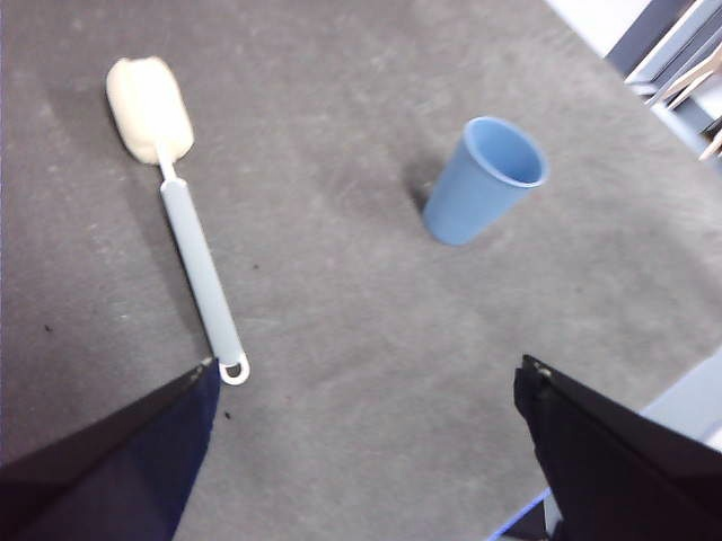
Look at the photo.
Is the handle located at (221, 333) further left than the gripper is? Answer: Yes
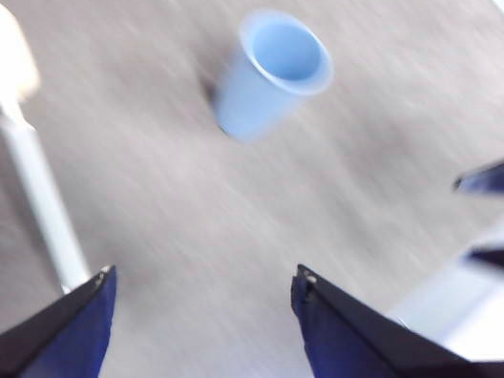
Is the cup further left than the gripper is? Answer: No
